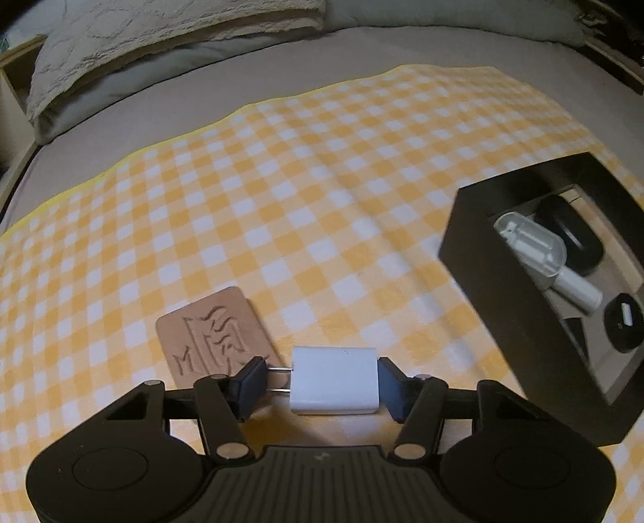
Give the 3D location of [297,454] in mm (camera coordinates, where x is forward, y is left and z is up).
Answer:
(61, 5, -36)

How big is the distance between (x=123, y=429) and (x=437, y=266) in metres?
0.215

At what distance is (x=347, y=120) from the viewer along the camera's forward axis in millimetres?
312

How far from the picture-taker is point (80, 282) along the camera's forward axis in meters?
0.217

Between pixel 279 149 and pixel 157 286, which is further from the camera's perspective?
pixel 279 149

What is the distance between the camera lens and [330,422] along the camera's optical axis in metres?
0.167

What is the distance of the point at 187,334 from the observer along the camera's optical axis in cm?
17.4

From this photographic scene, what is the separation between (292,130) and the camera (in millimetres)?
304

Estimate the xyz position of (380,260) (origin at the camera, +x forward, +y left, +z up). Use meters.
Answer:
(0.218, -0.044, 0.025)

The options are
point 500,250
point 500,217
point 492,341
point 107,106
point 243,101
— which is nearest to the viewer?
point 500,250

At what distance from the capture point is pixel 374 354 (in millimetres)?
164

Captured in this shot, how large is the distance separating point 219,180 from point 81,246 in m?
0.167

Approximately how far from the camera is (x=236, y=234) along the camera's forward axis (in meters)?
0.241

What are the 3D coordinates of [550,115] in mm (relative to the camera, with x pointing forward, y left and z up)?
(326, -384, 300)

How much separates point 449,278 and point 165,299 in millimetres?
215

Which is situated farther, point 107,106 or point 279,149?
point 107,106

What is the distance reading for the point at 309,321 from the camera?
20.1cm

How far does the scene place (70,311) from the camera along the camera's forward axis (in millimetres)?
202

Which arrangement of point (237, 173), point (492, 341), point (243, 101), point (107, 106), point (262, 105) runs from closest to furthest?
point (492, 341), point (237, 173), point (262, 105), point (243, 101), point (107, 106)

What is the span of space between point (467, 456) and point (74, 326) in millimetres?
284

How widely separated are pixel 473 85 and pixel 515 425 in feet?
1.651

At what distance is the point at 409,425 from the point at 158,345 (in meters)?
0.182

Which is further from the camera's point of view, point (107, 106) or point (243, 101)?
point (107, 106)
